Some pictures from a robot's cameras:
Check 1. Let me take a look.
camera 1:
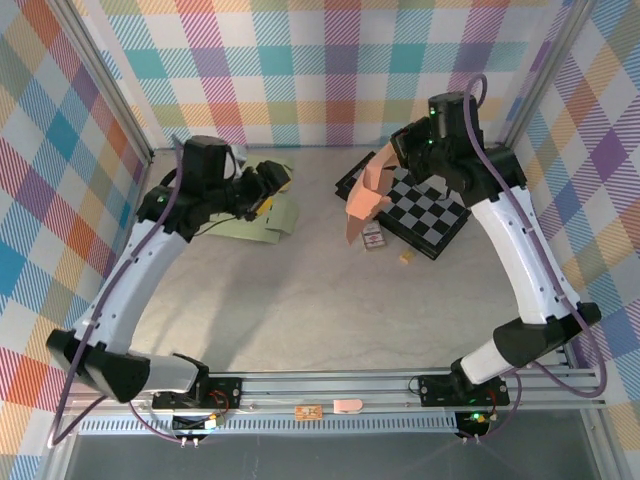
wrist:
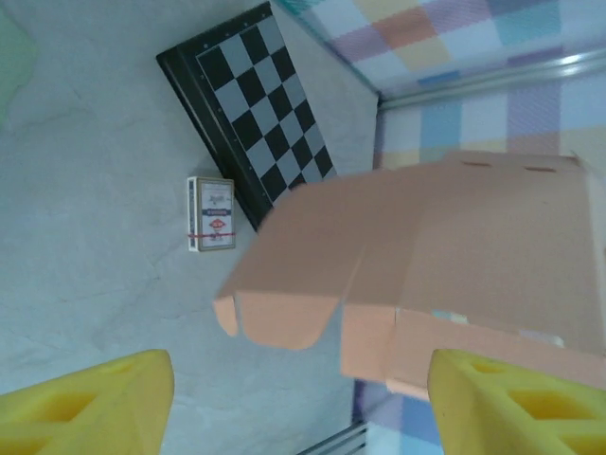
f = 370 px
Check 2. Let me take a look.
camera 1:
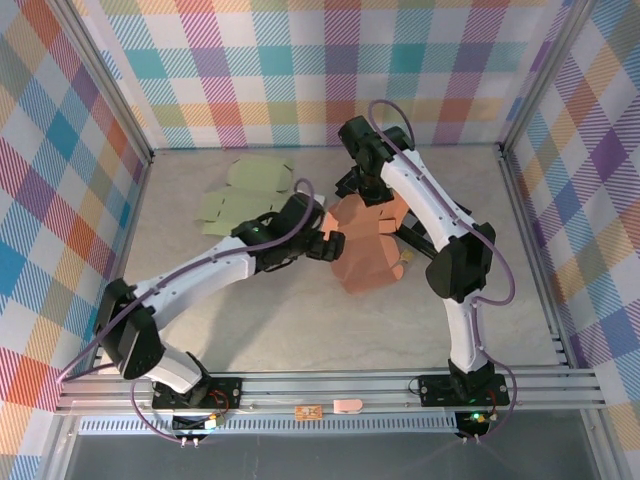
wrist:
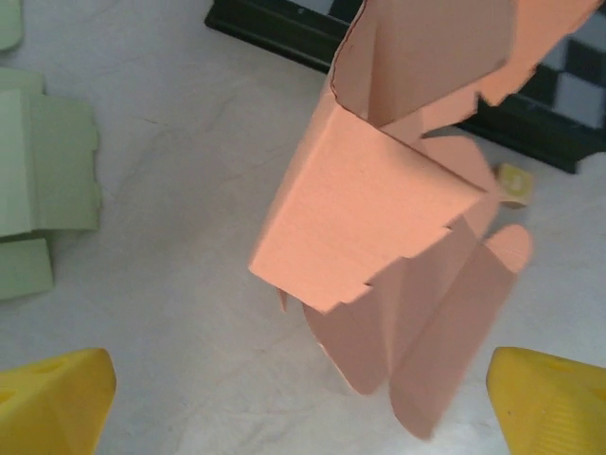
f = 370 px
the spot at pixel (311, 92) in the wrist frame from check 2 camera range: 12.4 inches
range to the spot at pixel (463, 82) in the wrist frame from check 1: 30.7 inches
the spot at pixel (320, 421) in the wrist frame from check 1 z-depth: 26.5 inches
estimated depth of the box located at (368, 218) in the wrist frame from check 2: 4.0 inches
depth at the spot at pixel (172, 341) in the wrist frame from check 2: 9.9 inches
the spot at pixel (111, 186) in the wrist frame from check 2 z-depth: 10.7 inches
